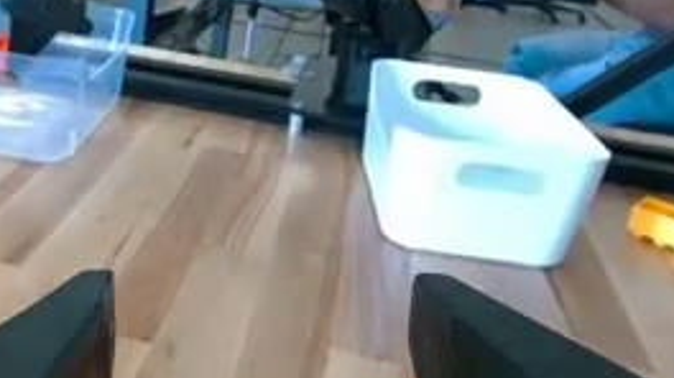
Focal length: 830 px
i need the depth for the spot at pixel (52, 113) Somewhere near 59.9 cm.
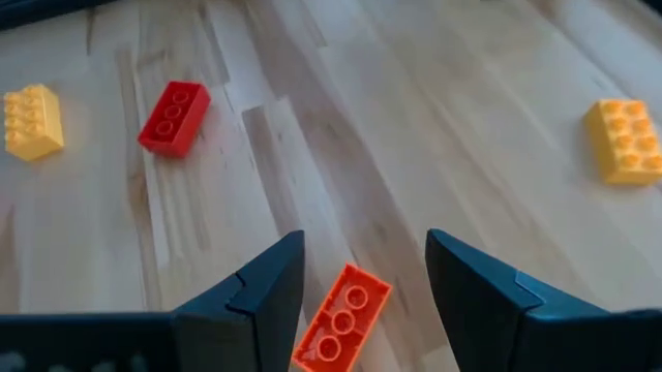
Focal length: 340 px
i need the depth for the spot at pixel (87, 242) Somewhere near 24.5 cm.
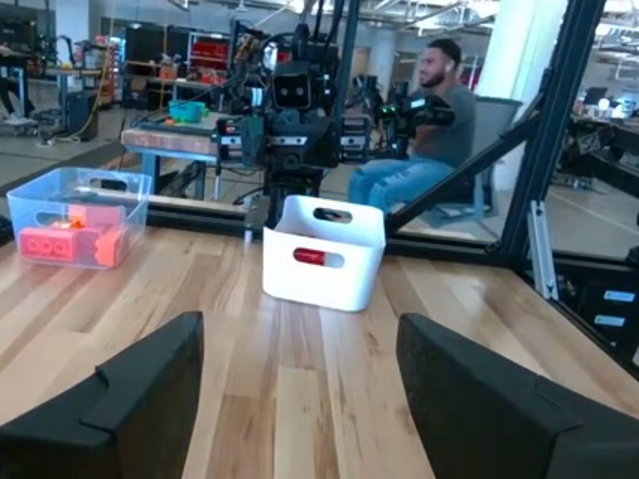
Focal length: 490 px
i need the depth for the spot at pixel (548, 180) Somewhere near 76.4 cm.
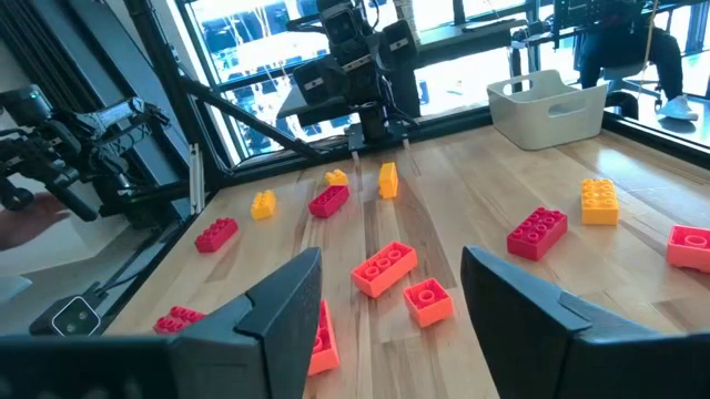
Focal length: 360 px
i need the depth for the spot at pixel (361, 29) Somewhere near 54.5 cm.
